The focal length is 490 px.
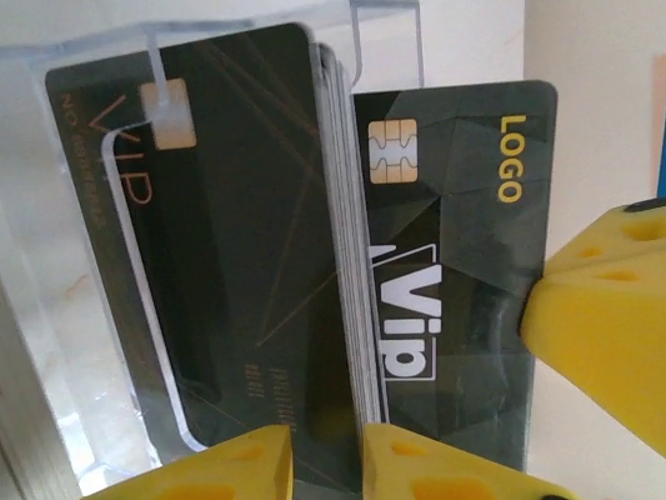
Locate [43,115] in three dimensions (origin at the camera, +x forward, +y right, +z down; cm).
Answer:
(13.2, -7.9, -3.7)

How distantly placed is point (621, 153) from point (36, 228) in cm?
55.7

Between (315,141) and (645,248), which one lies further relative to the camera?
(645,248)

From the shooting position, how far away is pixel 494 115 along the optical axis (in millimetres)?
84

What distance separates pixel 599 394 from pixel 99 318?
0.135m

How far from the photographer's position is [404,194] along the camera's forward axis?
0.086 metres

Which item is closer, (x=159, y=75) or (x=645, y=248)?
(x=159, y=75)

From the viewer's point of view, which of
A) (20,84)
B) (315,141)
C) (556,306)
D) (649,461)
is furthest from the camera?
(649,461)

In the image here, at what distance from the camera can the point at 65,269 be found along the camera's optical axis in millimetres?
140

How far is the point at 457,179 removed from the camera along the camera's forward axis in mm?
86

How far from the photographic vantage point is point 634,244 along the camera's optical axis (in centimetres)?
10.3

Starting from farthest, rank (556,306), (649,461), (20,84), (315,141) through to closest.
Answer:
(649,461), (20,84), (556,306), (315,141)

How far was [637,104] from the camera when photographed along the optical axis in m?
0.505

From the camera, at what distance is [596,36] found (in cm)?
50.5

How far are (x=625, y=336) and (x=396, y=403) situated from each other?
0.042 metres

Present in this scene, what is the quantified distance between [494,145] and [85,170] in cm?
7.2

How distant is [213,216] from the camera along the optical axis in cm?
7.9

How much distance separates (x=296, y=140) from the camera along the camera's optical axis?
71 millimetres

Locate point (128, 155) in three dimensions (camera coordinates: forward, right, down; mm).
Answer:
(82, -35, -16)

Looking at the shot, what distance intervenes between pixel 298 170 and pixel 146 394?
64mm

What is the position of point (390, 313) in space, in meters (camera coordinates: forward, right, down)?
(0.091, 0.011, 0.012)

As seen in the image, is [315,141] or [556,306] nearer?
[315,141]

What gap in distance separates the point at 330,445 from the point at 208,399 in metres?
0.026
